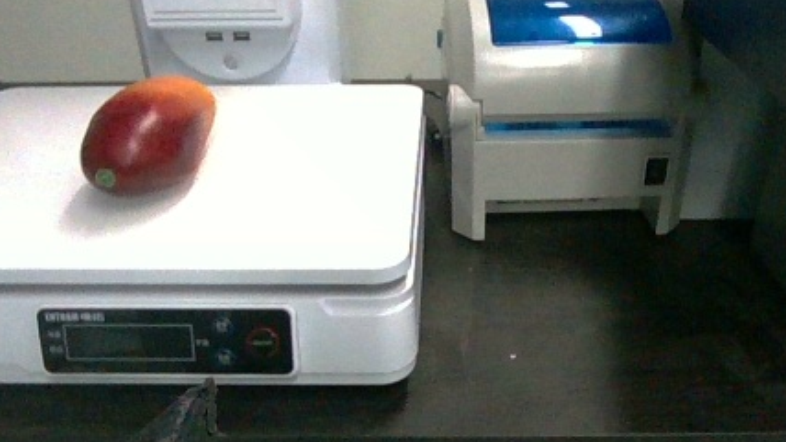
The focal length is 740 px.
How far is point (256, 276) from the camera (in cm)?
36.8
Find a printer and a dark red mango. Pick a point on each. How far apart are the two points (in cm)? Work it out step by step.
Printer: pixel (570, 96), depth ≈ 50.6 cm
Dark red mango: pixel (147, 134), depth ≈ 40.7 cm
Gap across the image ≈ 25.2 cm
Depth gap = 50.6 − 40.7 = 9.9 cm
Straight-line distance = √(gap across the image² + depth gap²) = √(25.2² + 9.9²) = 27.1 cm
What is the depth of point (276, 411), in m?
0.40
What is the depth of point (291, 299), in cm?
37.4
